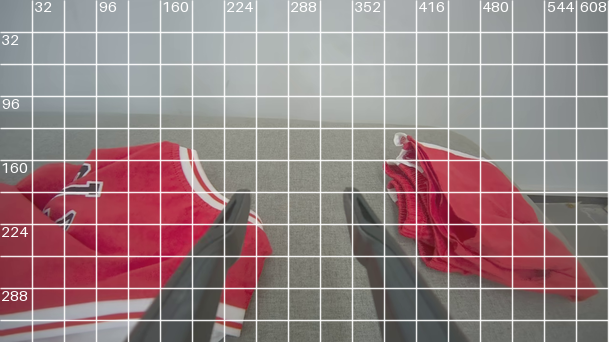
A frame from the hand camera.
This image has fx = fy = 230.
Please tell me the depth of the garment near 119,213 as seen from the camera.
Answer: 6.6 in.
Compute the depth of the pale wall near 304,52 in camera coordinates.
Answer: 17.9 in.
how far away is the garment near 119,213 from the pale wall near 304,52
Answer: 16.8 in.
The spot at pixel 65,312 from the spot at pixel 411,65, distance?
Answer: 23.3 in.
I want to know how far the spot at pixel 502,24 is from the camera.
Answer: 16.6 in.
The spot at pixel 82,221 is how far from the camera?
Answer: 6.2 in.
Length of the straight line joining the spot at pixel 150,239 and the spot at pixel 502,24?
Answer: 25.5 in.
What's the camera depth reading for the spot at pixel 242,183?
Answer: 10.1 in.
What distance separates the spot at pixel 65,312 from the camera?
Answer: 5.2 in.
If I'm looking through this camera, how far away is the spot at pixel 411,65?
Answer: 18.5 in.
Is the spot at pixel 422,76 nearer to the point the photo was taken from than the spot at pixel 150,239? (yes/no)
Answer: No.
